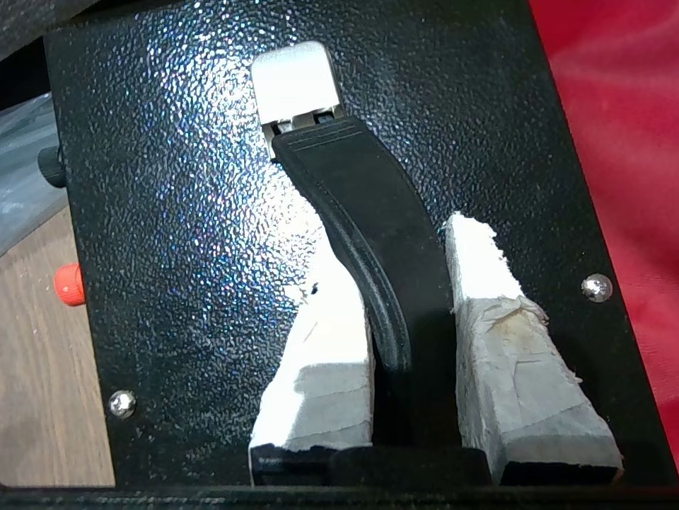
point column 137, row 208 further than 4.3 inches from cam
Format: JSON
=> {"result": true}
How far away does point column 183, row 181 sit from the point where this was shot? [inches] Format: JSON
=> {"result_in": 6}
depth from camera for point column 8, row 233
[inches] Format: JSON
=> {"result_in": 18}
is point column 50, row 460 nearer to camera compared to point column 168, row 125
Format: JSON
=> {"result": false}
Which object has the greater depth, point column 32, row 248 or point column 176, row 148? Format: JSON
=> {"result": "point column 32, row 248"}
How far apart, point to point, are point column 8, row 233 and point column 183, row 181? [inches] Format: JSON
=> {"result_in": 16}
